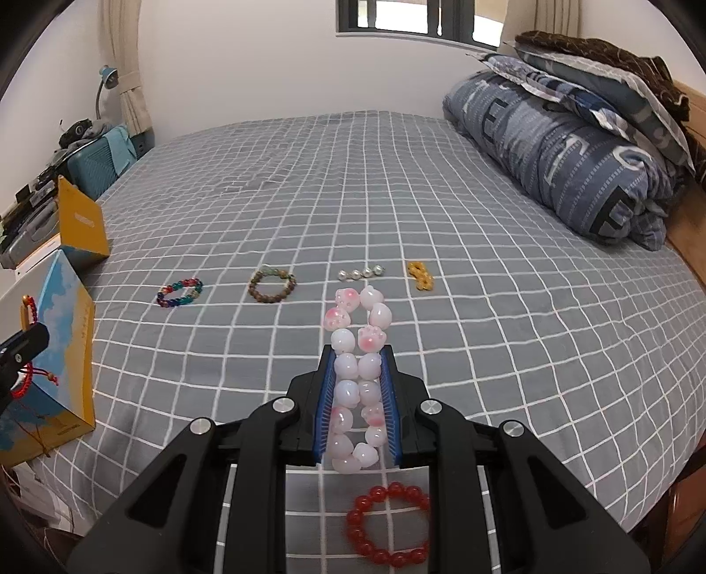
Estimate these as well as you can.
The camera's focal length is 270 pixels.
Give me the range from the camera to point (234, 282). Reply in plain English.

Close to 324 mm.

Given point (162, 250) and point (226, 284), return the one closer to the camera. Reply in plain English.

The closer one is point (226, 284).

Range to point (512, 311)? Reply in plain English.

289 mm, roughly.

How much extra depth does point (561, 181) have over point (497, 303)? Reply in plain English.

It's 126 mm deeper.

